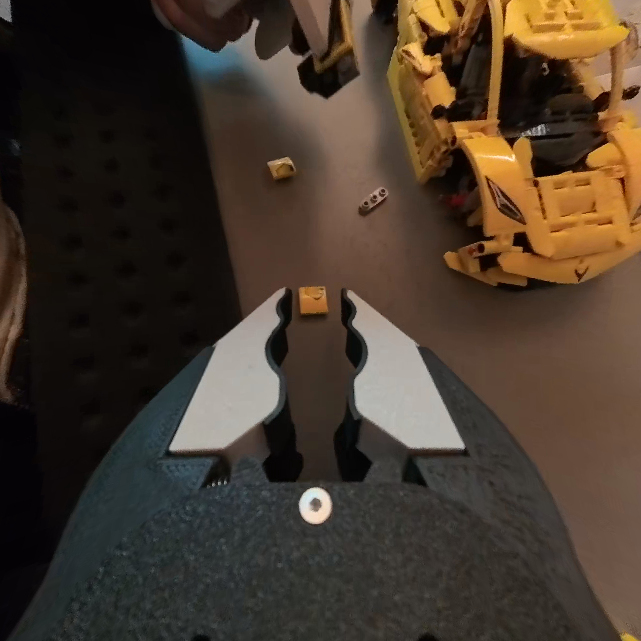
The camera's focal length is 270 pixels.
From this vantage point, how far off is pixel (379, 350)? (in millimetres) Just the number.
92
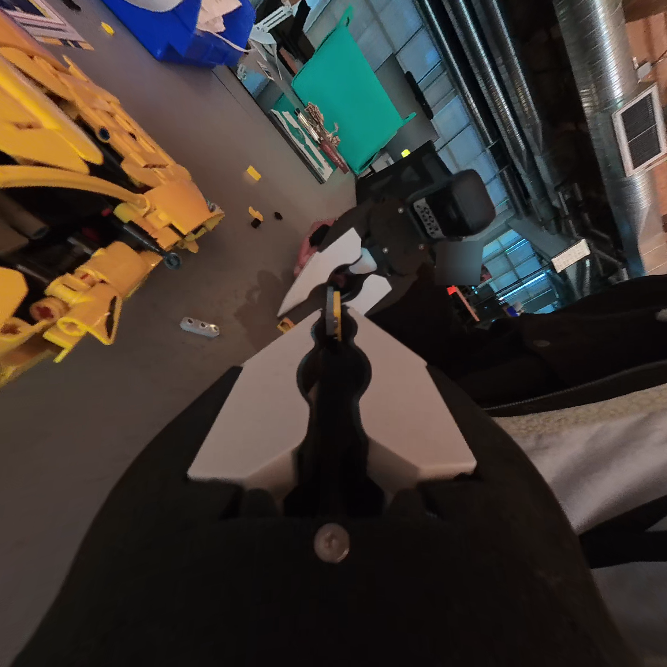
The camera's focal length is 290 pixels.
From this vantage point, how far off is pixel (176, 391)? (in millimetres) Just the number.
152
